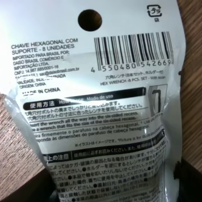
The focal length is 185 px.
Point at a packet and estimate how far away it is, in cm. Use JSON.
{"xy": [103, 113], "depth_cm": 7.0}
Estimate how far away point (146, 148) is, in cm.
7.4
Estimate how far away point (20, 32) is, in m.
0.074
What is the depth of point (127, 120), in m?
0.071
